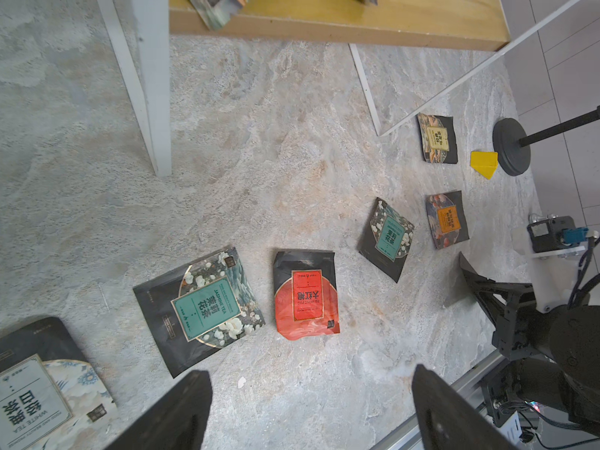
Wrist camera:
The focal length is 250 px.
Say the depth of point (593,117). (in m)
0.391 m
Say the depth of point (75,17). (in m)
0.230 m
Say the depth of point (353,251). (in m)
0.310 m
Say the depth of point (25,343). (in m)
0.182 m
Say the depth of point (440,399). (in m)
0.069 m
Say the depth of point (445,298). (in m)
0.365 m
Work out how far point (386,203) is from the camera's viewpoint. (in m)
0.336 m
What's the 3D distance point (593,117) to point (75,17)? (in m)
0.685 m
